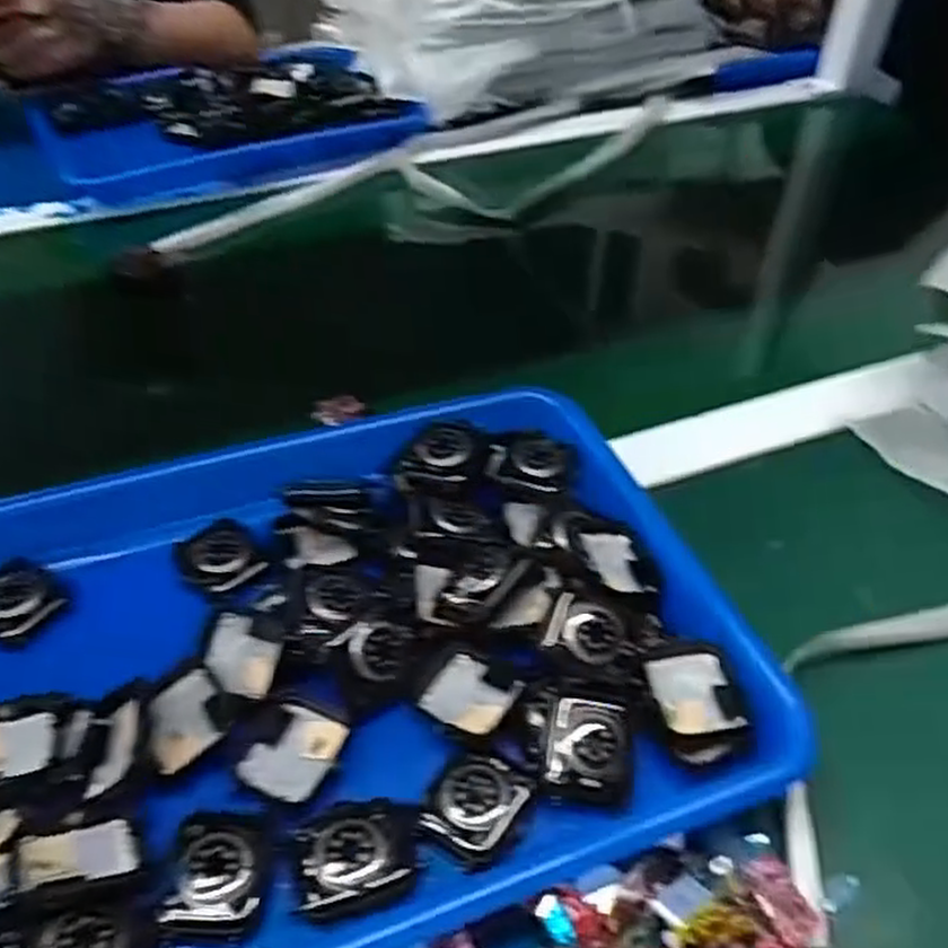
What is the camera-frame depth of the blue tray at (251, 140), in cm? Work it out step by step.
Opposite edges: (53, 168), (414, 102)
True span across the view ≈ 34.9 cm
Apparent span = √((414 − 53)² + (168 − 102)²) = 367 px
Focal length ≈ 850 px
Distance = focal length × true span ÷ apparent span = 850 × 34.9 ÷ 367 = 80.8 cm
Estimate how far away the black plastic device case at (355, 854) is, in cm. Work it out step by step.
Opposite edges: (294, 861), (417, 861)
True span across the view ≈ 4.3 cm
Apparent span = 417 − 294 = 123 px
Distance = focal length × true span ÷ apparent span = 850 × 4.3 ÷ 123 = 29.7 cm
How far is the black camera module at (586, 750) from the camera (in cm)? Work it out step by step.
Opposite edges: (586, 698), (586, 802)
True span across the view ≈ 4.0 cm
Apparent span = 802 − 698 = 104 px
Distance = focal length × true span ÷ apparent span = 850 × 4.0 ÷ 104 = 32.7 cm
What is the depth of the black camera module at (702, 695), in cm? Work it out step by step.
Opposite edges: (670, 640), (718, 763)
True span across the view ≈ 5.2 cm
Apparent span = √((718 − 670)² + (763 − 640)²) = 132 px
Distance = focal length × true span ÷ apparent span = 850 × 5.2 ÷ 132 = 33.5 cm
